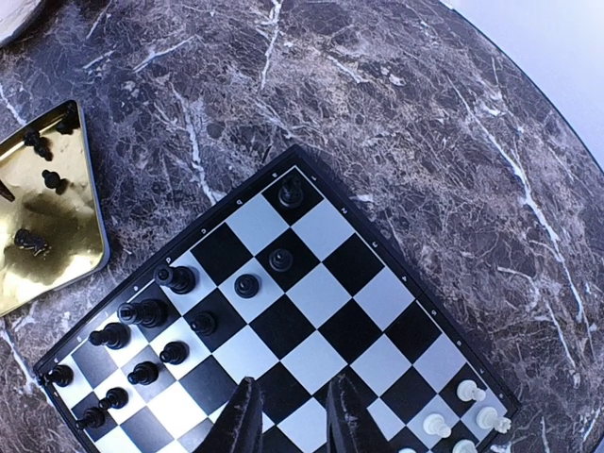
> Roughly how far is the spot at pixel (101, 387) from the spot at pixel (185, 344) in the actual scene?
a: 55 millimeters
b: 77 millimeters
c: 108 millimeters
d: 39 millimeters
b
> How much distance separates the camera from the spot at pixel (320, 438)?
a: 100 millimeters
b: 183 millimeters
b
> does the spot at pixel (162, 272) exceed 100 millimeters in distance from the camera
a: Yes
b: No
a
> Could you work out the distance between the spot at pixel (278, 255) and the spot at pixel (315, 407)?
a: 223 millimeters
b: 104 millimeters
b
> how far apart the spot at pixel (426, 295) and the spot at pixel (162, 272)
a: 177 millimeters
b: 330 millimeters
a
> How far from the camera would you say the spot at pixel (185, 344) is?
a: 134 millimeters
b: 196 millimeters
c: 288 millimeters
b
